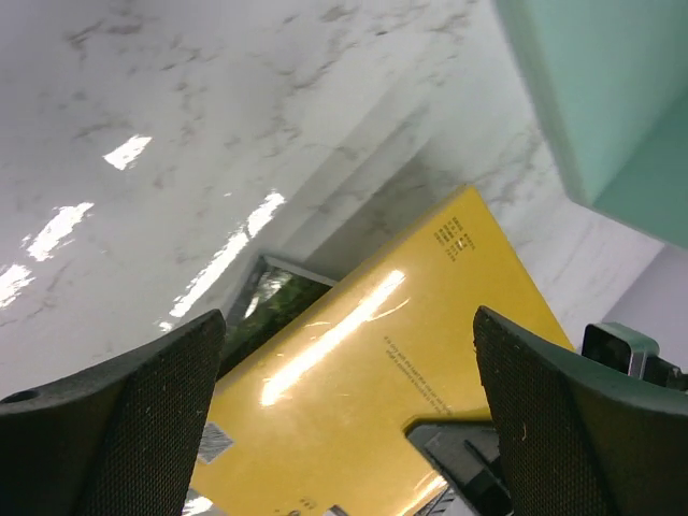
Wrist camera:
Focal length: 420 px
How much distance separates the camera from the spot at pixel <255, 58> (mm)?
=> About 168 mm from the camera.
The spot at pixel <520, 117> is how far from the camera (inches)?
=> It's 12.0 in away.
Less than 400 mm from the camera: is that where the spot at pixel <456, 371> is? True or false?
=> True.
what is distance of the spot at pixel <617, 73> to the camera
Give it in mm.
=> Roughly 307 mm from the viewpoint.
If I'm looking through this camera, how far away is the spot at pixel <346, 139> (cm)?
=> It's about 21.7 cm away.
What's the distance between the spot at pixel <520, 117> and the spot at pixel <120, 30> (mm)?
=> Approximately 261 mm.
